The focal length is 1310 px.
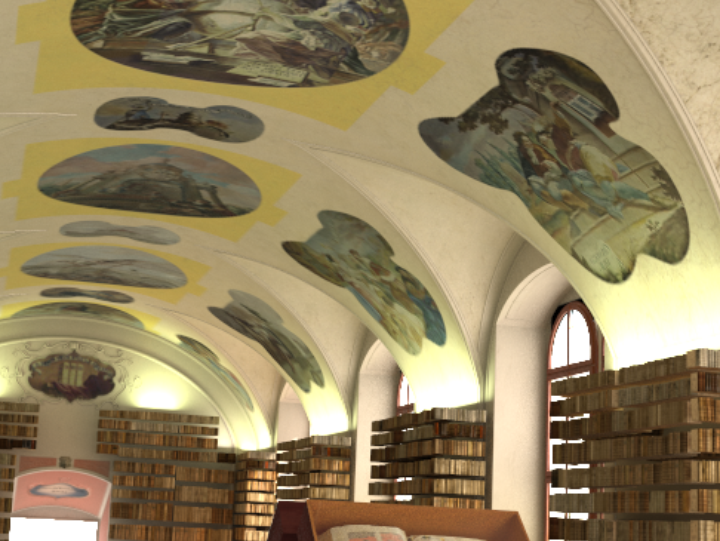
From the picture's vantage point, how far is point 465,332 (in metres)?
21.5

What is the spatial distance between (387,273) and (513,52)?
8.68m

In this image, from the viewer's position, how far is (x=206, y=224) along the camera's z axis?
24690mm

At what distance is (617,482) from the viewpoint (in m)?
15.0

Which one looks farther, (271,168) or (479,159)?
(271,168)

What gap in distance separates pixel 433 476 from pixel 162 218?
284 inches

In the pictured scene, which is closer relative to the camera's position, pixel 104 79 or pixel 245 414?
pixel 104 79

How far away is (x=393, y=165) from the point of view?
60.8 feet

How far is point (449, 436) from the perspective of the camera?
69.9ft

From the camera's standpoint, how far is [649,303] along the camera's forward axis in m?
16.1

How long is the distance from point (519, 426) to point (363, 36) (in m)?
8.54

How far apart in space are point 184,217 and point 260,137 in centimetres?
569

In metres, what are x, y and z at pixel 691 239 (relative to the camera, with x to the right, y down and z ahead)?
(3.65, -0.34, 14.78)

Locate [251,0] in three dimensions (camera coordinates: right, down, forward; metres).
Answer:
(-1.20, -2.97, 14.46)

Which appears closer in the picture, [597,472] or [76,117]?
[597,472]

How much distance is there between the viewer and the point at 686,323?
15486mm

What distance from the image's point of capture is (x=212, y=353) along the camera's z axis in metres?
36.4

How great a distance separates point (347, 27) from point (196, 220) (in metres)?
10.3

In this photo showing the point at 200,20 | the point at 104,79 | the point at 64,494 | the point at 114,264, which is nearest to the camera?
the point at 200,20

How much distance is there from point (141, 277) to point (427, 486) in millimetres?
11889

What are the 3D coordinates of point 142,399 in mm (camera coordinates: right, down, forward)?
(-6238, 3703, 37397)

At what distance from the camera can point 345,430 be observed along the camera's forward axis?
2923cm

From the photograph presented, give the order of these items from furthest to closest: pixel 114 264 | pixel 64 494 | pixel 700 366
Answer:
pixel 64 494 → pixel 114 264 → pixel 700 366
